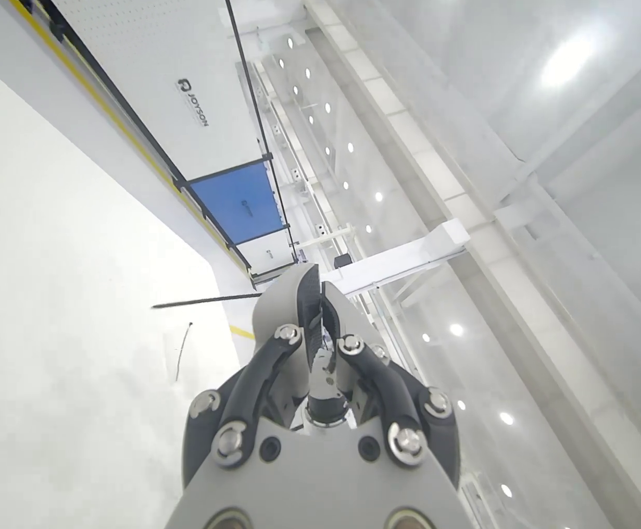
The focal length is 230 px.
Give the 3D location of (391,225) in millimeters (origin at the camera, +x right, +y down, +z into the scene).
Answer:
(1288, -703, 4285)

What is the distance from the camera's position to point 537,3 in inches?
88.45

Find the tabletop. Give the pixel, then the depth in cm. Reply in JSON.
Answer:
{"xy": [69, 251], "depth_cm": 26.6}

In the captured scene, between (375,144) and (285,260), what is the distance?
2770 millimetres

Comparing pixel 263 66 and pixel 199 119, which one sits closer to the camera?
pixel 199 119

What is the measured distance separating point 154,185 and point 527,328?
3678 millimetres

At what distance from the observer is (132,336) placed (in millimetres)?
323

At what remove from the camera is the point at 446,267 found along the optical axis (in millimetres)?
3525

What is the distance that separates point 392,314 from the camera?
4.647m

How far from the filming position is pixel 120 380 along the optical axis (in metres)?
0.281

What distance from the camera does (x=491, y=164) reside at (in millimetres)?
2964

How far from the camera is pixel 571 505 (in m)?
2.689

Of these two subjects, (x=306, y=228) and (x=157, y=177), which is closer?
(x=157, y=177)

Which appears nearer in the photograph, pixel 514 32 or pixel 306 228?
pixel 514 32

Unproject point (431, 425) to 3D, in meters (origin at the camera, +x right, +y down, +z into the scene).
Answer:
(0.031, 0.045, 0.065)

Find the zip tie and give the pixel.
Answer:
[206,300]

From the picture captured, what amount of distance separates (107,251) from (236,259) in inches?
84.99

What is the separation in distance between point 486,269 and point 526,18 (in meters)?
2.483

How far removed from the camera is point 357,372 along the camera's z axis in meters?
0.080
